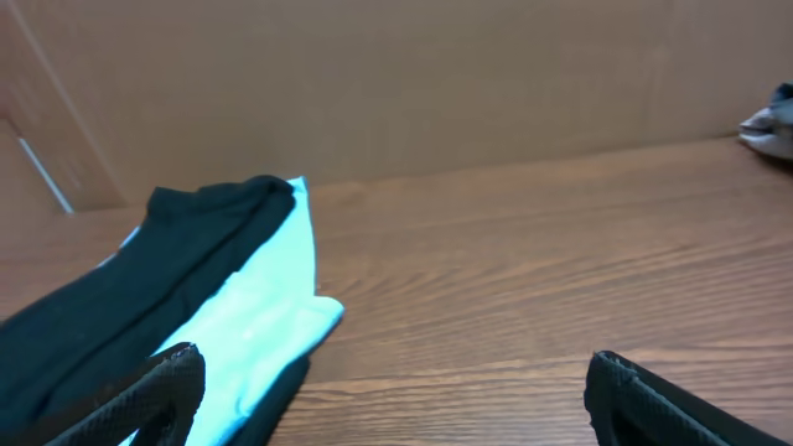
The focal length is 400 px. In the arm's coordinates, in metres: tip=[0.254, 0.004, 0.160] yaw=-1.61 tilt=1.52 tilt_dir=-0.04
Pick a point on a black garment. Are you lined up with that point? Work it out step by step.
Black garment: at (78, 340)
Going straight down, the gripper lands: below the image
Error right in the image ≈ -0.280 m
Error up in the image ≈ 0.175 m
Image right, in the arm's axes = (cos(yaw), sin(yaw)) = (cos(-1.61), sin(-1.61)) = (-0.039, -0.999)
Image up, in the arm's axes = (-sin(yaw), cos(yaw)) = (0.999, -0.039)
Move = error right * image right + error up * image up = -0.280 * (-0.039, -0.999) + 0.175 * (0.999, -0.039) = (0.186, 0.273) m
Goal = tip + move = (0.254, 0.004) + (0.186, 0.273) = (0.440, 0.277) m
Length of the move = sqrt(0.186^2 + 0.273^2) = 0.330 m
Lined up (within 0.02 m)? 0.330 >= 0.02, so no
